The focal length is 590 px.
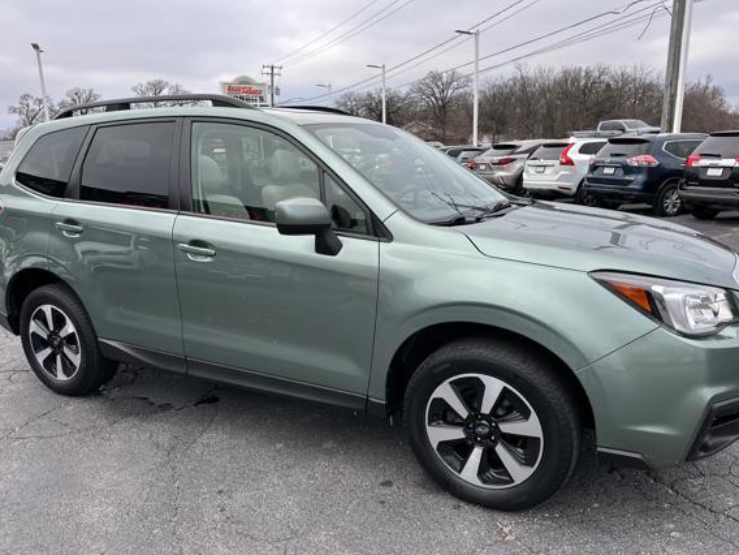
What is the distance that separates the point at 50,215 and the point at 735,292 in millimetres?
3704

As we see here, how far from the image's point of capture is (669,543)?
2.37 metres

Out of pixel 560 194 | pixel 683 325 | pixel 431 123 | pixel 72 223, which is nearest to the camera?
pixel 683 325

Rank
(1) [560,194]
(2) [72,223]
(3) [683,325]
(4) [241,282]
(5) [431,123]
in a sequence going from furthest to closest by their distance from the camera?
1. (5) [431,123]
2. (1) [560,194]
3. (2) [72,223]
4. (4) [241,282]
5. (3) [683,325]

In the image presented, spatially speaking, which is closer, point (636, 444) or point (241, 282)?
point (636, 444)

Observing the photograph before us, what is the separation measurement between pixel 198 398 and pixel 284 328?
52.4 inches

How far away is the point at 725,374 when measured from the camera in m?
2.20

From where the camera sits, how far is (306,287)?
2.75 m

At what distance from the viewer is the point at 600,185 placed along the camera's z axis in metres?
11.6

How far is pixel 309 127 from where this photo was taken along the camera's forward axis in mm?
2987

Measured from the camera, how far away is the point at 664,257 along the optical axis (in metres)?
2.42

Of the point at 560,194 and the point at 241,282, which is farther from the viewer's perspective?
the point at 560,194

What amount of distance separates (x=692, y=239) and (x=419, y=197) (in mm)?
1368

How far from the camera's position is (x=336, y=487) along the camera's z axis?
9.21ft

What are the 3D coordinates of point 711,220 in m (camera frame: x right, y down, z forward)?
(6.39, -1.06, 10.98)

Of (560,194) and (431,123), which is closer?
(560,194)

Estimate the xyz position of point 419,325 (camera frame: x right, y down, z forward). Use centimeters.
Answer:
(22, 20, 252)

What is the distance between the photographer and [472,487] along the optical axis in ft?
8.54

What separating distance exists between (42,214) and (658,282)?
348 centimetres

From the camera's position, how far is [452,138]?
62.7m

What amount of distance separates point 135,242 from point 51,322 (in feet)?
3.40

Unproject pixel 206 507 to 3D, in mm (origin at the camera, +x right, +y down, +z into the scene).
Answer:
(-747, 1051, 2684)

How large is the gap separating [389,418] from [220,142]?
169 cm
